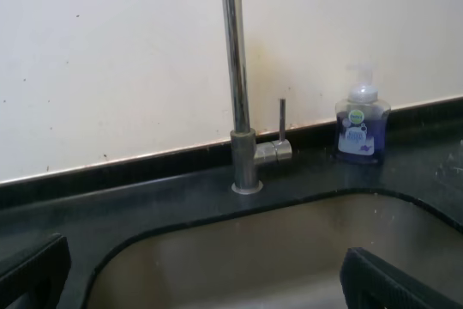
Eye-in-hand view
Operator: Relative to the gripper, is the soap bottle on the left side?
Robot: no
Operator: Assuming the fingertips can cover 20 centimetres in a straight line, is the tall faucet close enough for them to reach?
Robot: no
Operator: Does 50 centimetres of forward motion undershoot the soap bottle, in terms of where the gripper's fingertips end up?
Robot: no
